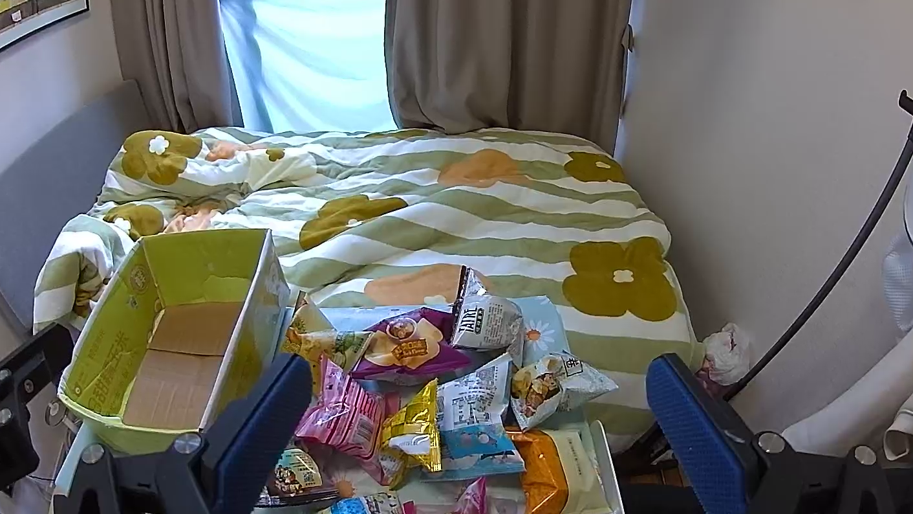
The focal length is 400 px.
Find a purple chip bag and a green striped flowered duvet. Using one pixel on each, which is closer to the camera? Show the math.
Purple chip bag: pixel (409, 349), depth: about 43.4 cm
Green striped flowered duvet: pixel (373, 220), depth: about 94.4 cm
Comparison: 43.4 < 94.4
Closer: purple chip bag
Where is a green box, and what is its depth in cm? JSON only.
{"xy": [190, 276], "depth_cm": 51.1}
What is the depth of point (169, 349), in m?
0.46
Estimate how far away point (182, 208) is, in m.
1.05
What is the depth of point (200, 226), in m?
0.99
